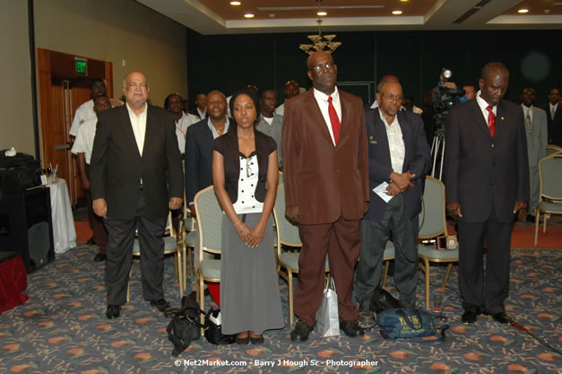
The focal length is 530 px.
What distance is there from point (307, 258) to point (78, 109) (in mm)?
4863

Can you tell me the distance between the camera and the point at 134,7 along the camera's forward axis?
1109cm

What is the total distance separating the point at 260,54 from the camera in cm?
1495

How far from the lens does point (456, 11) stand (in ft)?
36.6

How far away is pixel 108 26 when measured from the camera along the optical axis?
9.80 metres

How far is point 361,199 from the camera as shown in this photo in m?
3.61

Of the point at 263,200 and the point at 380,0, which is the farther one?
the point at 380,0

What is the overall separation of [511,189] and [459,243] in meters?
0.54

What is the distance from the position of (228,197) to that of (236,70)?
12035mm

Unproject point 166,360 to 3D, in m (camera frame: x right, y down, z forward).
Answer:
(-0.74, 1.11, 3.43)

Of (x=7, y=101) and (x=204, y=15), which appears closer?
(x=7, y=101)

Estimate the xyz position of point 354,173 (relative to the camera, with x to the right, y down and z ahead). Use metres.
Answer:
(0.49, -0.09, 3.58)

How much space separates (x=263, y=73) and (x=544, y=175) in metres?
9.91

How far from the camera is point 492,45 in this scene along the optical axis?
14.5 m

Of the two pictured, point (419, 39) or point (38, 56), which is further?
point (419, 39)

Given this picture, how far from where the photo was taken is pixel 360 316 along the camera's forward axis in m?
3.97

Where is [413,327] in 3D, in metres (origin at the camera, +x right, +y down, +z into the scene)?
(0.92, 0.98, 3.71)

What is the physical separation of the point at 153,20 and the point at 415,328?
10.5 meters

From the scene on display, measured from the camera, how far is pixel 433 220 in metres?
4.67

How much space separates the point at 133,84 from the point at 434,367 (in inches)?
111

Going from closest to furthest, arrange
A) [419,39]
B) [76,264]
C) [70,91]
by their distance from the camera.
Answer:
1. [76,264]
2. [70,91]
3. [419,39]

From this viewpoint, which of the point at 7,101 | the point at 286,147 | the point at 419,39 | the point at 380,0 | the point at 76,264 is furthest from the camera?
the point at 419,39

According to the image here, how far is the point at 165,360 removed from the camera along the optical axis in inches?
135
